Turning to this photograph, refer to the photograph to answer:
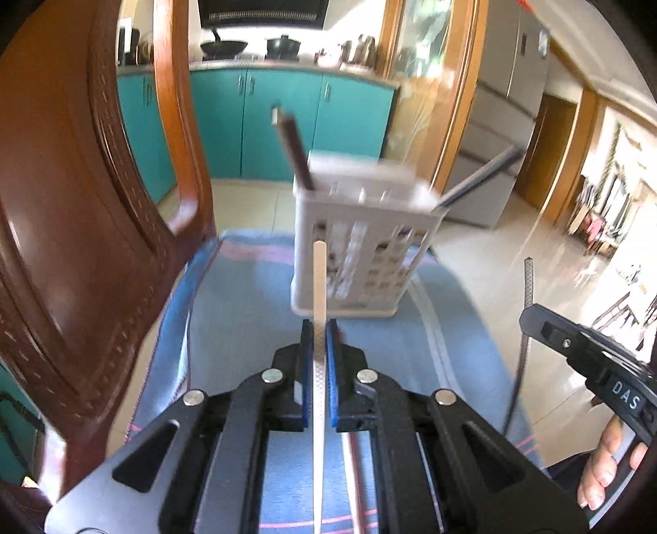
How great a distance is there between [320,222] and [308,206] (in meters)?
0.019

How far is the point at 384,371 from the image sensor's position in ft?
0.800

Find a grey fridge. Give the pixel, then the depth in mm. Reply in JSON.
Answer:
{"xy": [501, 136], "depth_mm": 1165}

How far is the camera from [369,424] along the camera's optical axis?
67mm

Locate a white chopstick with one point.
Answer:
[319,280]

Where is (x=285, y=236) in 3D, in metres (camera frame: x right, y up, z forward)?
(-0.065, 0.045, 0.370)

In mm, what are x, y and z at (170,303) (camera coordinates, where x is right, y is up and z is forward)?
(-168, -39, 228)

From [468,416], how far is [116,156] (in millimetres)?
232

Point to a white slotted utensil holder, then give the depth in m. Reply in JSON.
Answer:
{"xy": [362, 243], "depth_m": 0.235}

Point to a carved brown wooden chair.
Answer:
[82,230]

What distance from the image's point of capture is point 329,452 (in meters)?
0.175

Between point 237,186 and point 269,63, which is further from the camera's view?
point 237,186

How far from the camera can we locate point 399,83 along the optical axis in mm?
1150

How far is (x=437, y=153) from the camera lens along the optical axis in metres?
0.863

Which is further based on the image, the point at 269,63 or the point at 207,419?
the point at 269,63

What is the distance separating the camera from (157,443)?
0.146ft

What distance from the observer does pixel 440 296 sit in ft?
1.083

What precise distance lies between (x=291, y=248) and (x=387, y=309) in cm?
16.0

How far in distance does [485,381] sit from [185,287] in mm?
362

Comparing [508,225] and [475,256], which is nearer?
[475,256]

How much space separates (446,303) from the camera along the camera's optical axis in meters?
0.321

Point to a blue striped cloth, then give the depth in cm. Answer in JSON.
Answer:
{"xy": [255, 296], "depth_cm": 29.1}
